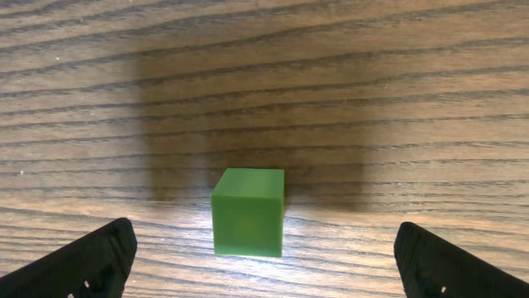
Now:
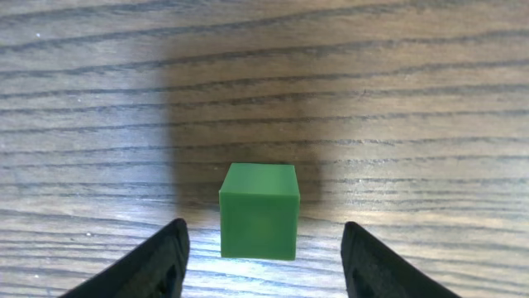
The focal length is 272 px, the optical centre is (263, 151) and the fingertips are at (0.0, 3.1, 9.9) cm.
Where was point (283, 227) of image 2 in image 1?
[268, 227]
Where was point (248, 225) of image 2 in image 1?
[237, 225]
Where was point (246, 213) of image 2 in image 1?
[235, 215]
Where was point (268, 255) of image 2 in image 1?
[255, 253]
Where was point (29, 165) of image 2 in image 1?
[52, 171]
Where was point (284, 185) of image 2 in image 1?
[270, 188]
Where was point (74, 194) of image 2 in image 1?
[89, 196]
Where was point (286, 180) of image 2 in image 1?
[273, 184]
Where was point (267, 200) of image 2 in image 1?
[253, 203]
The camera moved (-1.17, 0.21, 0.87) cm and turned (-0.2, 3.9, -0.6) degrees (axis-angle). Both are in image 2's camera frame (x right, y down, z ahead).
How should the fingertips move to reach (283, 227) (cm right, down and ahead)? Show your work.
Same point in image 1: (268, 227)
Lens distortion: small
With the camera's turn undone = (268, 227) rotated by (0.2, -3.9, 0.6) degrees = (249, 226)
Shift in x = 249 - 283 = -34 px
Pixels from centre = 249 - 263 = -14 px
Depth = (focal length · move right - pixels from centre · move ahead) / shift = (272 · (-1.17) - (-14) · 0.87) / (-34) = (-318.24 - (-12.18)) / (-34) = -306.06 / (-34) = 9.0 cm
Right of the camera = (x - centre x) · depth / focal length = (283 - 263) · 9.0 / 272 = 0.7 cm
Down from the camera = (y - centre y) · depth / focal length = (227 - 151) · 9.0 / 272 = 2.5 cm
Offset = (right, down, depth) - fingertips = (0.7, 2.5, 9.0) - (0.0, 3.1, 9.9) = (0.7, -0.6, -0.9) cm
Between the fingers? yes
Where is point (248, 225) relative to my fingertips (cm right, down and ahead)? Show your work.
Same point in image 1: (237, 225)
Lens distortion: small
With the camera's turn undone = (237, 225) rotated by (0.2, -3.9, 0.6) degrees = (217, 224)
Shift in x = 217 - 248 = -31 px
Pixels from centre = 217 - 263 = -46 px
Depth = (focal length · move right - pixels from centre · move ahead) / shift = (272 · (-1.17) - (-46) · 0.87) / (-31) = (-318.24 - (-40.02)) / (-31) = -278.22 / (-31) = 9.0 cm
Right of the camera = (x - centre x) · depth / focal length = (248 - 263) · 9.0 / 272 = -0.5 cm
Down from the camera = (y - centre y) · depth / focal length = (225 - 151) · 9.0 / 272 = 2.4 cm
Offset = (right, down, depth) - fingertips = (-0.5, 2.4, 9.0) - (0.0, 3.1, 9.9) = (-0.5, -0.7, -0.9) cm
Between the fingers? yes
